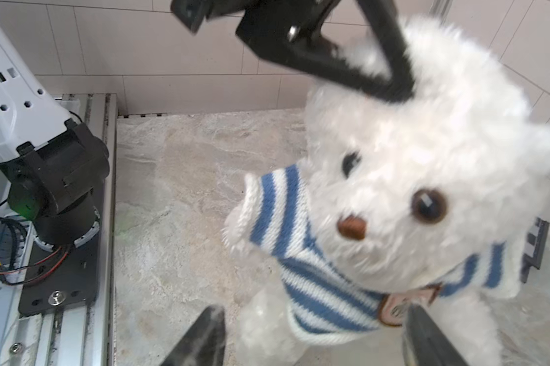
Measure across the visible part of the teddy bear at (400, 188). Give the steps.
True size ≈ 16.4 cm
Edges: (351, 342), (453, 27)
Apparent size = √((453 - 351)² + (342 - 27)²) = 331 px
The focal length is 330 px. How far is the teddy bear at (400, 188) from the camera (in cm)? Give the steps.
Distance from the camera = focal length · true size / apparent size = 330 · 16.4 / 331 = 16.4 cm
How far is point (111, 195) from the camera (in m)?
0.494
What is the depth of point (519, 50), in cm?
67.4
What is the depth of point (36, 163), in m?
0.315
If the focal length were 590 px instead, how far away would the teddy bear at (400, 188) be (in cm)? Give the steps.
Distance from the camera = focal length · true size / apparent size = 590 · 16.4 / 331 = 29.2 cm
